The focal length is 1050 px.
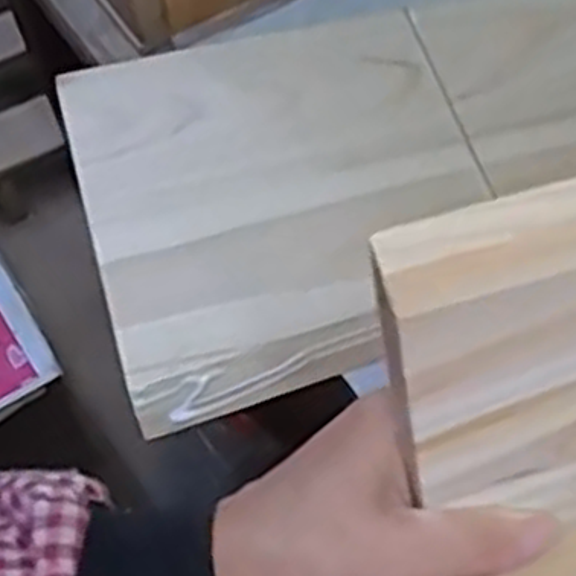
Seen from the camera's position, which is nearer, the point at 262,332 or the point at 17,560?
the point at 17,560

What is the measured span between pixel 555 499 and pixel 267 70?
1.067 ft

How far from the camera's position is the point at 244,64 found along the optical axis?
59.6 cm

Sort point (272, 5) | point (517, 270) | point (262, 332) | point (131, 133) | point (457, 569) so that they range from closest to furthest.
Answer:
1. point (517, 270)
2. point (457, 569)
3. point (262, 332)
4. point (131, 133)
5. point (272, 5)

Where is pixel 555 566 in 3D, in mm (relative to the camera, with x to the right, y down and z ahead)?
(97, 101, 372)

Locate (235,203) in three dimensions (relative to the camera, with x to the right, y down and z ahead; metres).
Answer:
(-0.027, -0.044, 0.552)

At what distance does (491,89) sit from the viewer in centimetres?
58.2

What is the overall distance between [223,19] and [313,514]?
0.39m

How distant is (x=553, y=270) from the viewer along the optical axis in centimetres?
29.7

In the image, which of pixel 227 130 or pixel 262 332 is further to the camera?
pixel 227 130

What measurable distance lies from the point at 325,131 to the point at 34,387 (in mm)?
382

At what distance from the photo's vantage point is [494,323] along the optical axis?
0.986ft

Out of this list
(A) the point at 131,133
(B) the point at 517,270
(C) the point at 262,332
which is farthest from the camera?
(A) the point at 131,133

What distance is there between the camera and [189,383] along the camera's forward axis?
502 millimetres

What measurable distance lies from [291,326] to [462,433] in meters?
0.20

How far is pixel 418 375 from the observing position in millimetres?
301

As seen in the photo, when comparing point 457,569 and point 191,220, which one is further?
point 191,220

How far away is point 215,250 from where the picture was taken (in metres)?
0.54

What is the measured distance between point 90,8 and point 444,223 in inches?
17.83

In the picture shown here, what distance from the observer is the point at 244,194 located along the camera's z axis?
1.817 feet

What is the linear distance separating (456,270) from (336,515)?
8.8cm

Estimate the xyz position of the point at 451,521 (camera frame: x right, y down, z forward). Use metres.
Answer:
(0.053, 0.075, 0.333)

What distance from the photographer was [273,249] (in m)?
0.54
